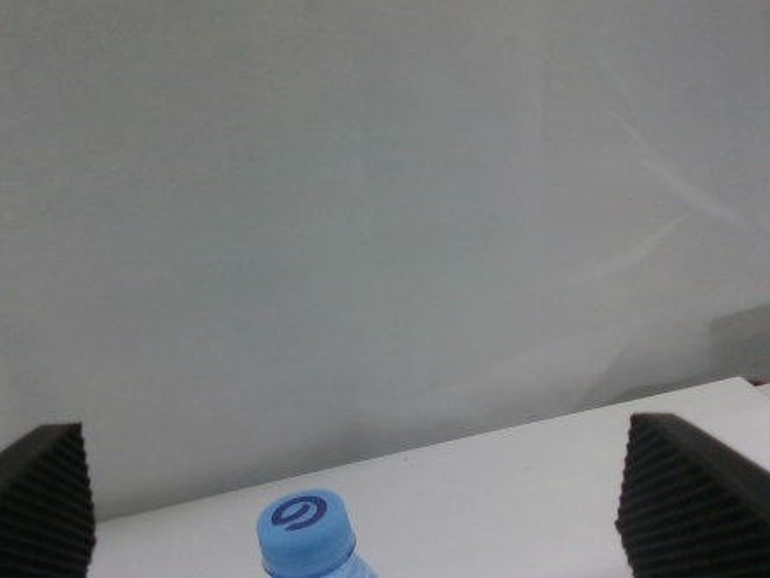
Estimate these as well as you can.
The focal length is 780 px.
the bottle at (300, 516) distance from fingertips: 164 millimeters
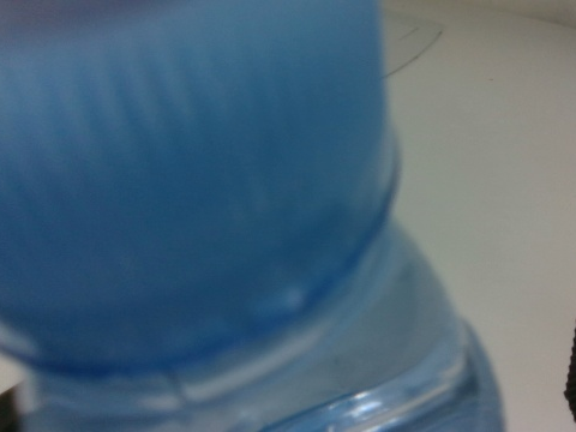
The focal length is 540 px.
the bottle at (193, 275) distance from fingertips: 145 millimeters
